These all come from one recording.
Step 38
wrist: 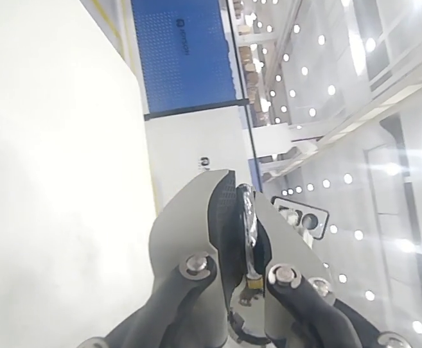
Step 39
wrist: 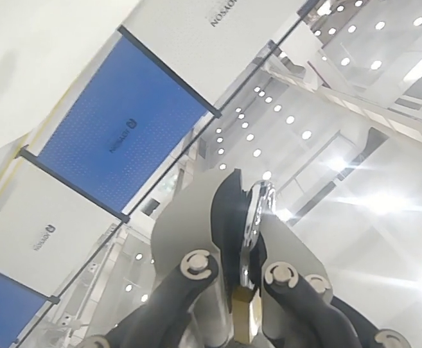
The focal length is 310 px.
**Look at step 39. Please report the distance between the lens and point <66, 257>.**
Close to 395 centimetres.

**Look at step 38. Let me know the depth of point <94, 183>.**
It's 43 centimetres away.

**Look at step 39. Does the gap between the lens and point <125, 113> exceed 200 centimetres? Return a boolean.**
True

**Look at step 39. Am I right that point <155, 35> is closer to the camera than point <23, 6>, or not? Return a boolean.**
False

